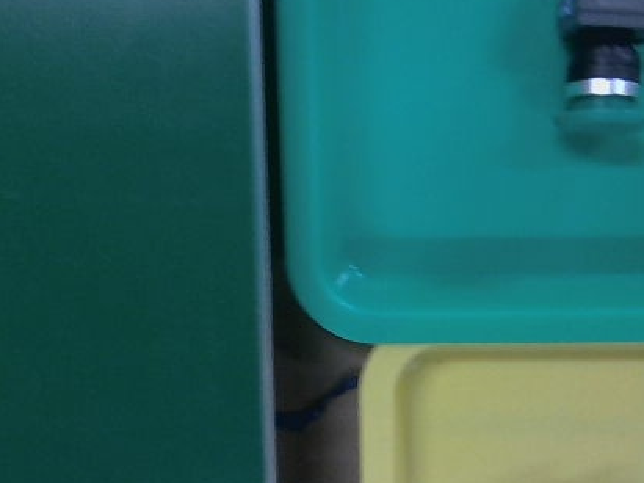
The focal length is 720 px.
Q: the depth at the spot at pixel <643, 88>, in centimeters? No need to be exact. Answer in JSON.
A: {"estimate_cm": 30}
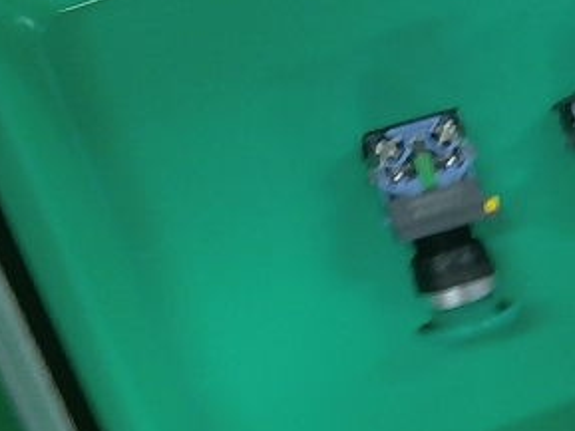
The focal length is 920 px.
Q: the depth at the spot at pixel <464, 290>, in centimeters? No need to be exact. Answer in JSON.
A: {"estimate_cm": 32}
